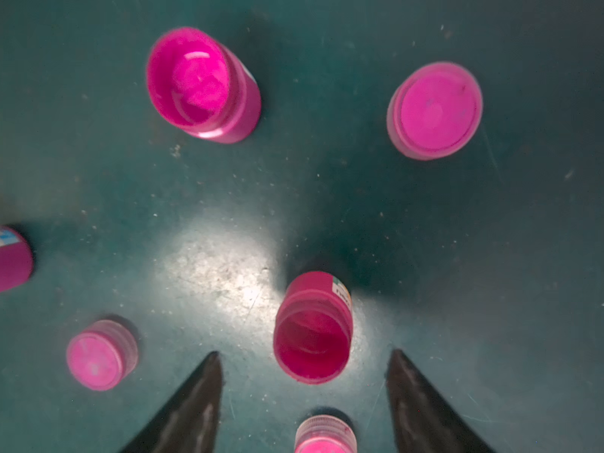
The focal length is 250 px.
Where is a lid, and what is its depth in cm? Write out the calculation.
Pixel: (95, 361)
Edge pixels: (74, 337), (115, 385)
Apparent span = √((115 - 74)² + (385 - 337)²) = 63 px
Actual span ≈ 3.2 cm
Depth = focal length × actual span / apparent span = 250 × 3.2 / 63 = 12.7 cm
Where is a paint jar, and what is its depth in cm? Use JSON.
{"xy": [201, 83], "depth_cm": 9.3}
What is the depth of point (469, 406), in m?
0.128
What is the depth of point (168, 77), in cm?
9.1
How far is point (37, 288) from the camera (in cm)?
14.7
